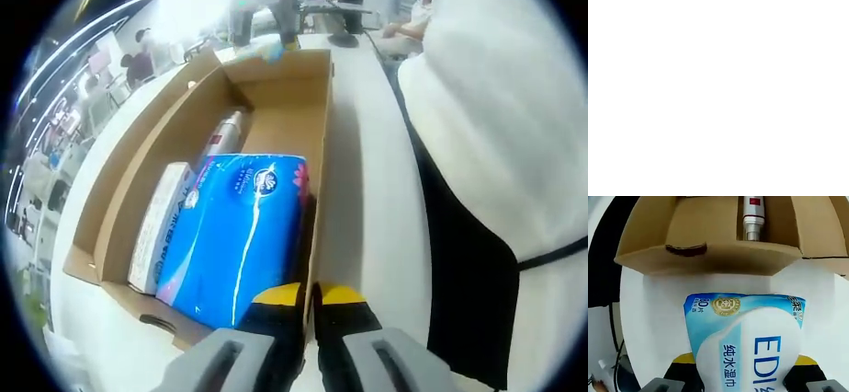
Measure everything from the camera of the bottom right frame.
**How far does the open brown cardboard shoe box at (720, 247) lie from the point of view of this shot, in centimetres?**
I'd estimate 6.8 cm.

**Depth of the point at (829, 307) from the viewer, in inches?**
Around 5.5 in.

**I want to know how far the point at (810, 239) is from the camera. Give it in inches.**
The point at (810, 239) sits about 2.4 in away.

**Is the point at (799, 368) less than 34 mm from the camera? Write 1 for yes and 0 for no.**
0

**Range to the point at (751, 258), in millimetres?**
Close to 84 mm.

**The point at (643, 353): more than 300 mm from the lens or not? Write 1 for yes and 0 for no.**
0

